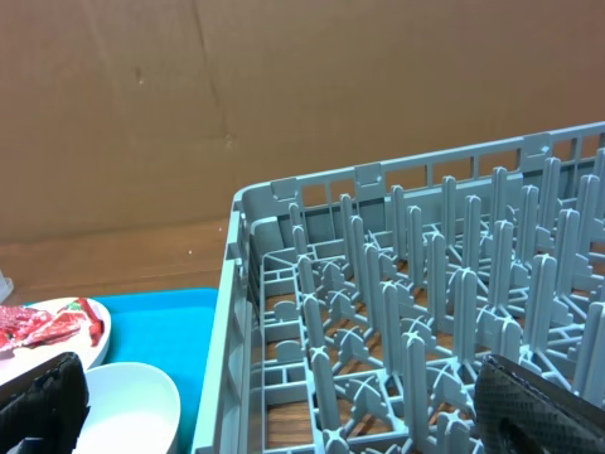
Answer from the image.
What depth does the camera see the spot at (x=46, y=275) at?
Depth: 564 mm.
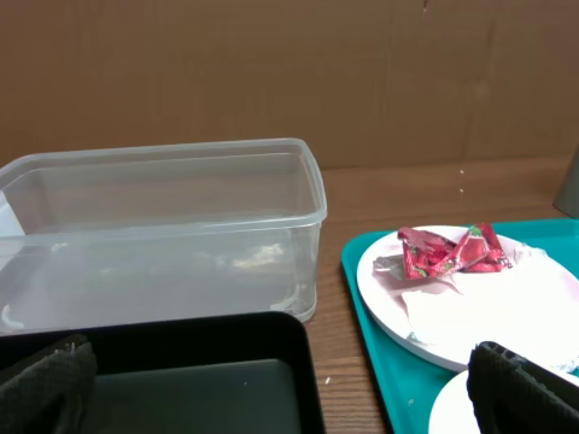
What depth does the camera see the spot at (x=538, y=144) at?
Depth: 630 mm.
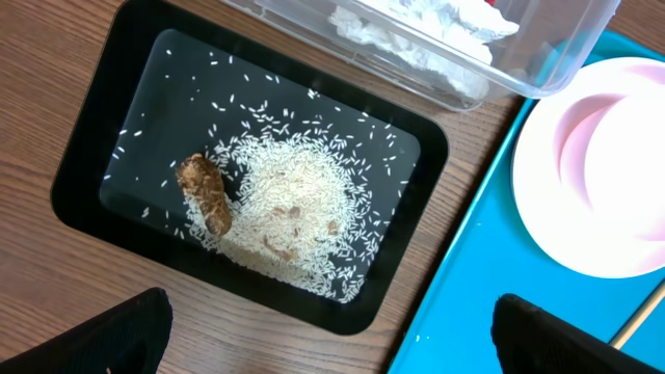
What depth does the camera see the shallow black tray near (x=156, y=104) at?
Depth: 286 mm.
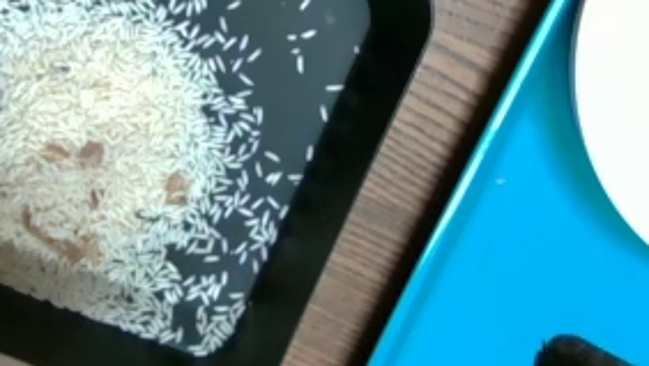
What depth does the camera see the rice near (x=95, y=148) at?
Depth: 282 mm.
